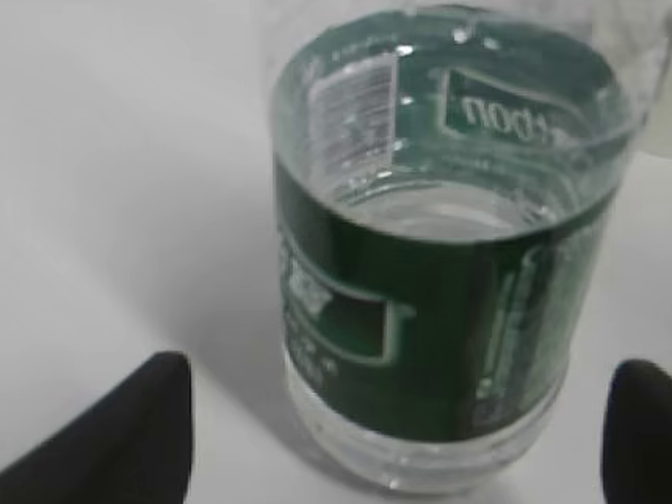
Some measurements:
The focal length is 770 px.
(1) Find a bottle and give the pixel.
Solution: x=447, y=291
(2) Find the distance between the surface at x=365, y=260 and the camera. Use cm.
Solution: ~10.9 cm.
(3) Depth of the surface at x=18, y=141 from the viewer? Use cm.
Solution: ~23.3 cm.
